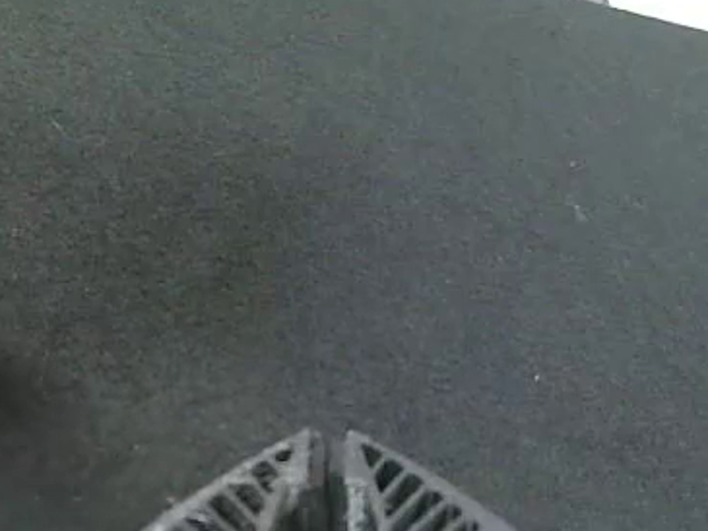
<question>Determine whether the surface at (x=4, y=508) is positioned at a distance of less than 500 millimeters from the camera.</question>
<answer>Yes</answer>
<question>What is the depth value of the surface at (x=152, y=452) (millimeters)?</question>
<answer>223 millimeters</answer>
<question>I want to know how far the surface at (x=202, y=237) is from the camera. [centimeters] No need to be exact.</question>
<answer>28 centimeters</answer>
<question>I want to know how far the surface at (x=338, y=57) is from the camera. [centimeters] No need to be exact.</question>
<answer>36 centimeters</answer>
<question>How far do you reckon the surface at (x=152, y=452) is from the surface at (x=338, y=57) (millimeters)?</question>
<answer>196 millimeters</answer>
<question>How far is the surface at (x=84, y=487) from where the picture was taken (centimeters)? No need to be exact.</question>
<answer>21 centimeters</answer>
